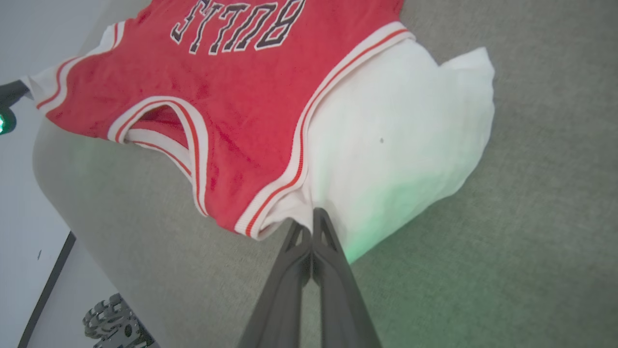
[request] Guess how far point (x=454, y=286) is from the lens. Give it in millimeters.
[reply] Estimated at 116mm.
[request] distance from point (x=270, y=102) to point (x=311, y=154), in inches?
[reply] roughly 2.8in
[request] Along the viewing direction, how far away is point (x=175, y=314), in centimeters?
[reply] It's 18.8cm away.
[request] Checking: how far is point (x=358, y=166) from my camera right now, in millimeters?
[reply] 119mm, roughly.
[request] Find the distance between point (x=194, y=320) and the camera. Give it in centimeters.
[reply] Point (x=194, y=320) sits about 18.0cm away.
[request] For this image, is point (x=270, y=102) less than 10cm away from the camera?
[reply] no
